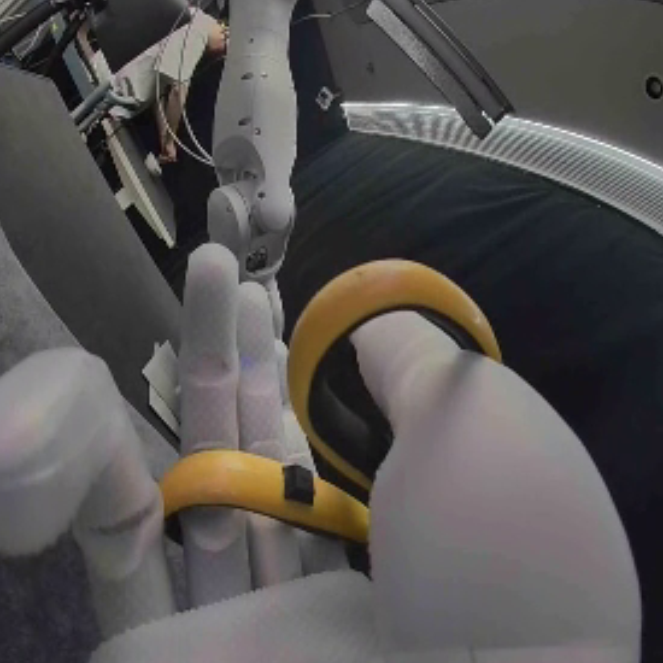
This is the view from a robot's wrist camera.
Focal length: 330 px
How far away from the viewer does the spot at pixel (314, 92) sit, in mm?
2506 mm
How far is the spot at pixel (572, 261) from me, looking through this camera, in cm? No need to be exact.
109 cm
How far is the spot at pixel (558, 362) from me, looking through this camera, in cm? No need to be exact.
88 cm
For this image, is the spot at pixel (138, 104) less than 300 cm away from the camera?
yep
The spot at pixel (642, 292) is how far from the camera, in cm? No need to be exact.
86 cm
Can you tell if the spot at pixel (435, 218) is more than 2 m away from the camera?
nope
